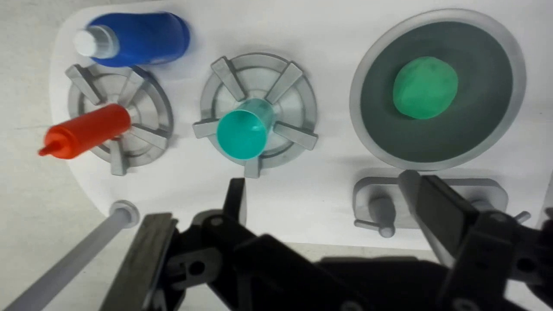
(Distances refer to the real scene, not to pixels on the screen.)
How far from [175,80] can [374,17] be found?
236mm

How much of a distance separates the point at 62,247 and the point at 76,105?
27.2cm

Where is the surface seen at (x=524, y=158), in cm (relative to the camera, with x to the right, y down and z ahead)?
(27.4, 0.2, 35.2)

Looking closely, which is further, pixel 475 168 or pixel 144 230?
pixel 475 168

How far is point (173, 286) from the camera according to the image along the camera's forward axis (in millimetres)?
108

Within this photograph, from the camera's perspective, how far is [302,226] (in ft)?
1.43

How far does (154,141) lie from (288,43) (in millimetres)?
203

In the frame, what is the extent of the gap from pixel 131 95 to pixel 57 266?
0.21 meters

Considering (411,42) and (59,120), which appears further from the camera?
(59,120)

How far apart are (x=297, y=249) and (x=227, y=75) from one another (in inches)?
10.14

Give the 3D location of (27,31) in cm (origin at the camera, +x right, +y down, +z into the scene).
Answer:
(-31.0, -15.5, 39.3)

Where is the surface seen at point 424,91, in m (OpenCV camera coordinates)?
(0.162, -0.072, 0.349)

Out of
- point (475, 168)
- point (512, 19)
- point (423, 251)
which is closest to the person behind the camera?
point (512, 19)

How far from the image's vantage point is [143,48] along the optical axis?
0.935ft

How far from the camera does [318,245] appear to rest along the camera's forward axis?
0.44 metres

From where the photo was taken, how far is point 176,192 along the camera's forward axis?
0.45 meters

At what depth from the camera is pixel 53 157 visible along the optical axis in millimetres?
463

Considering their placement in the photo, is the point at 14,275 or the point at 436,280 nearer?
the point at 436,280

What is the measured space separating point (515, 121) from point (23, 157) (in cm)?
64.6

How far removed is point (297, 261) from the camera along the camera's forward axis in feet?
0.28

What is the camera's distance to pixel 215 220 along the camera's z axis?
0.375 ft

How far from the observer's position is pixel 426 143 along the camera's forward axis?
363 millimetres

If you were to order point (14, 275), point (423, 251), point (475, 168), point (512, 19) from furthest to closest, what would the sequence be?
point (14, 275), point (423, 251), point (475, 168), point (512, 19)
